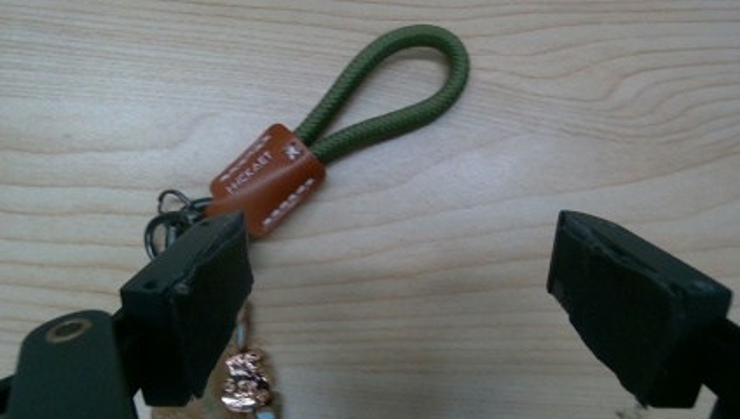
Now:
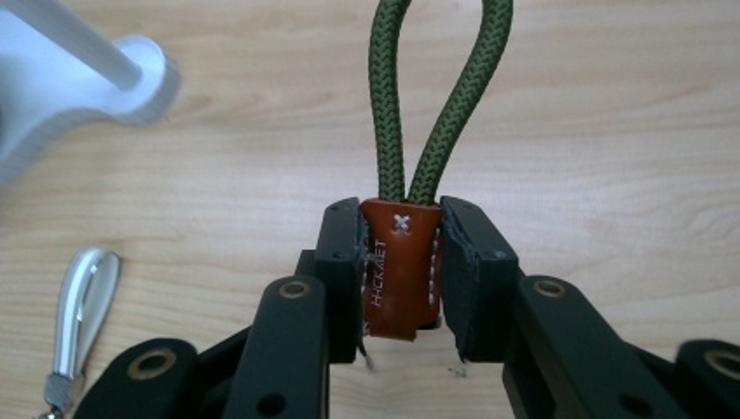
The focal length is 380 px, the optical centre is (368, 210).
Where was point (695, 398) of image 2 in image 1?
on the gripper
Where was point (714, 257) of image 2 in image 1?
[637, 139]
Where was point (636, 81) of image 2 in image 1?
out of view
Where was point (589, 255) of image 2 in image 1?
[481, 133]
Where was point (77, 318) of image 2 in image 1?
out of view
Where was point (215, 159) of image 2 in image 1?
out of view
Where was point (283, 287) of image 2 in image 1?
on the gripper
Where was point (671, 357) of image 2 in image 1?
hidden
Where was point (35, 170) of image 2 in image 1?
out of view
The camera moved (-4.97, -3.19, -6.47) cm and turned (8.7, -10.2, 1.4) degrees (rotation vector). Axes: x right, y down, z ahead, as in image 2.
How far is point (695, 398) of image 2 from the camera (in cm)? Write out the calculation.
Same point in image 1: it moves with the camera, so can't triangulate
Depth ≈ 5.6 cm
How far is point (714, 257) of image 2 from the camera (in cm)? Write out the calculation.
Same point in image 1: (637, 139)
Lens distortion: small
Corrected for the turn = (637, 139) rotated by (-8.7, 10.2, -1.4) degrees = (746, 183)
Disparity in y = 183 - 257 = -74 px
Pixels from centre = 183 - 210 = -27 px
Depth = (focal length × move down - pixels from centre × move ahead) / disparity = (380 × (-3.19) - (-27) × (-6.47)) / (-74) = (-1212.2 - 174.69) / (-74) = -1386.89 / (-74) = 18.7 cm
